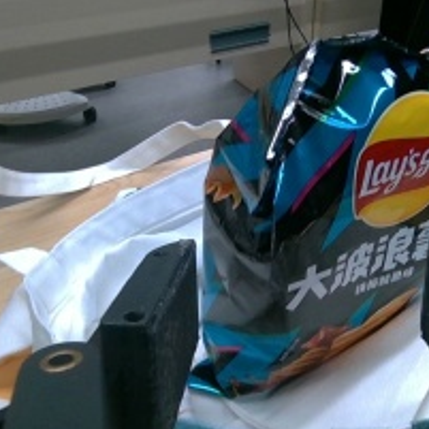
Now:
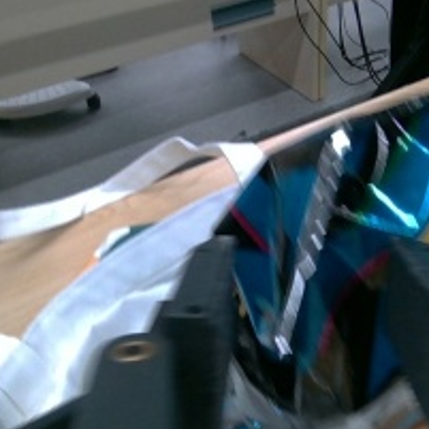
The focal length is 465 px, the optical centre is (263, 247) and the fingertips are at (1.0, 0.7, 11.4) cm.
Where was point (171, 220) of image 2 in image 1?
[175, 177]
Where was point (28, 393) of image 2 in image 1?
[53, 296]
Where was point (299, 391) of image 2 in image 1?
[274, 242]
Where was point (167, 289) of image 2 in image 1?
[167, 236]
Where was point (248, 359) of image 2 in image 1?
[237, 233]
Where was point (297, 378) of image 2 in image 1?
[273, 231]
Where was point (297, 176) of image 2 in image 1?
[281, 76]
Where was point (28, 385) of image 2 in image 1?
[53, 289]
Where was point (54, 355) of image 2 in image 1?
[73, 272]
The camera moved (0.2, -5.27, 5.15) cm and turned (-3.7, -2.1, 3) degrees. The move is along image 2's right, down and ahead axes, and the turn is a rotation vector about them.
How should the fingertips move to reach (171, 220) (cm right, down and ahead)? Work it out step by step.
Match in image 1: (175, 177)
Lens distortion: small
With the camera's turn undone = (175, 177) rotated by (3.7, 2.1, -3) degrees = (187, 151)
Disparity in y = 151 - 220 = -69 px
Pixels from centre = 151 - 247 = -96 px
Depth = (focal length * move down - pixels from centre * move ahead) / disparity = (465 * (-5.27) - (-96) * 5.15) / (-69) = (-2450.55 - (-494.4)) / (-69) = -1956.15 / (-69) = 28.4 cm
Right of the camera = (x - centre x) * depth / focal length = (171 - 263) * 28.4 / 465 = -5.6 cm
Down from the camera = (y - centre y) * depth / focal length = (220 - 247) * 28.4 / 465 = -1.6 cm
Offset = (right, down, depth) - fingertips = (-5.6, -1.6, 28.4) - (1.0, 0.7, 11.4) = (-6.6, -2.3, 17.0) cm
If I closed now, would that point be between the fingertips? no
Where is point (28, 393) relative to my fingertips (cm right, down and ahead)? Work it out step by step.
Match in image 1: (53, 296)
Lens distortion: small
With the camera's turn undone = (53, 296) rotated by (3.7, 2.1, -3) degrees = (76, 276)
Disparity in y = 276 - 393 = -117 px
Pixels from centre = 276 - 247 = 29 px
Depth = (focal length * move down - pixels from centre * move ahead) / disparity = (465 * (-5.27) - 29 * 5.15) / (-117) = (-2450.55 - 149.35) / (-117) = -2599.9 / (-117) = 22.2 cm
Right of the camera = (x - centre x) * depth / focal length = (28 - 263) * 22.2 / 465 = -11.2 cm
Down from the camera = (y - centre y) * depth / focal length = (393 - 247) * 22.2 / 465 = 7.0 cm
Offset = (right, down, depth) - fingertips = (-11.2, 7.0, 22.2) - (1.0, 0.7, 11.4) = (-12.2, 6.3, 10.8) cm
If I closed now, would that point be between the fingertips? no
